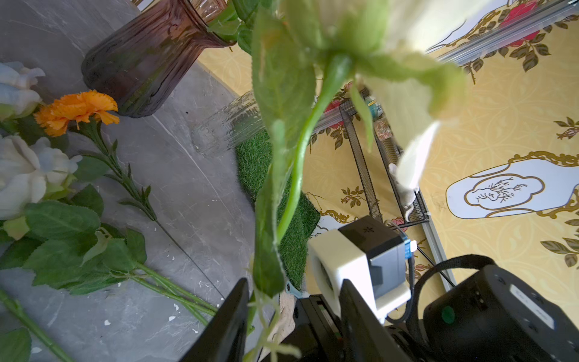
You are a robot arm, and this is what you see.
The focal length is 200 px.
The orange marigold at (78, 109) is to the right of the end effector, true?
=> no
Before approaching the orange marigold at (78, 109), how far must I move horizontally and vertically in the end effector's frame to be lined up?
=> Go 25.0 centimeters to the left and 4.6 centimeters up.
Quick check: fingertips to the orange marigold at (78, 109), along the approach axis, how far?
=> The orange marigold at (78, 109): 18.3 centimeters.
